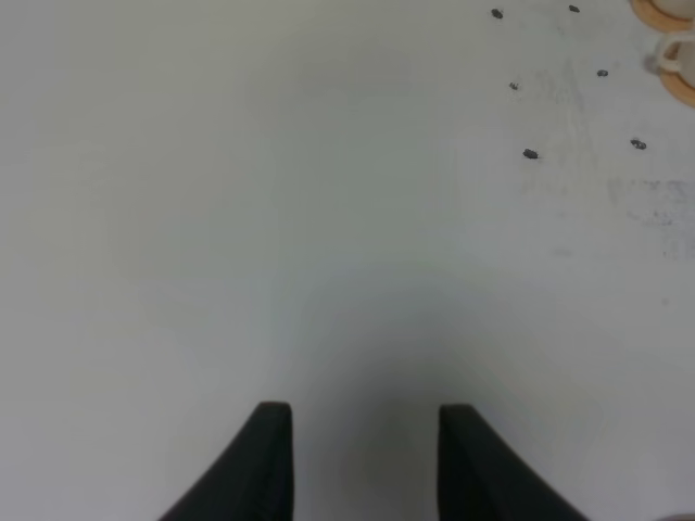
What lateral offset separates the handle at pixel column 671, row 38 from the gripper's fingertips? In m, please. 0.203 m to the right
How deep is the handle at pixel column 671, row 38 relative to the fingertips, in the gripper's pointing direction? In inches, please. approx. 13.7 in
